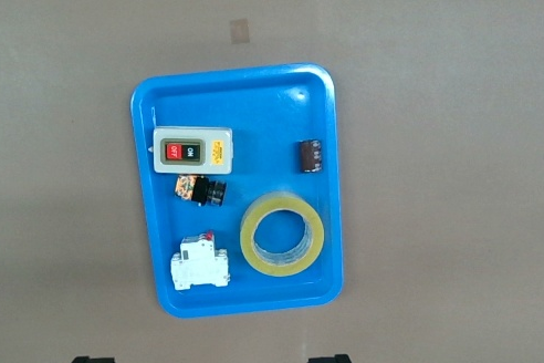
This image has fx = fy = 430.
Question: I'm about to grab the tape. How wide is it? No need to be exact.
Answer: 112 millimetres

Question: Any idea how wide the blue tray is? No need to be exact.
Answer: 262 millimetres

